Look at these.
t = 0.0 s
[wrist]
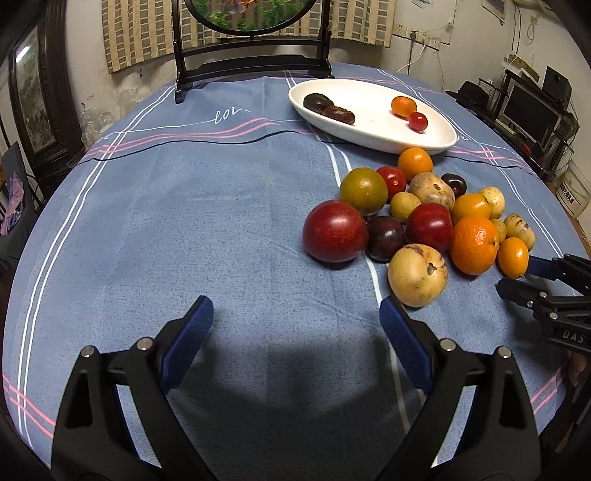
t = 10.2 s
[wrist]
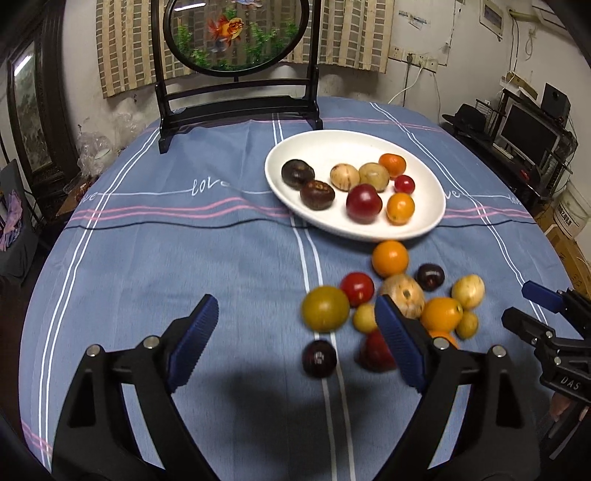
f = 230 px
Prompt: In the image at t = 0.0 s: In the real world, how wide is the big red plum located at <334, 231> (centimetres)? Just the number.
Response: 4

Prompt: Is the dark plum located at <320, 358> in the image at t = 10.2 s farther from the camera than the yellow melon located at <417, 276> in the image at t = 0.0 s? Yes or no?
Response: Yes

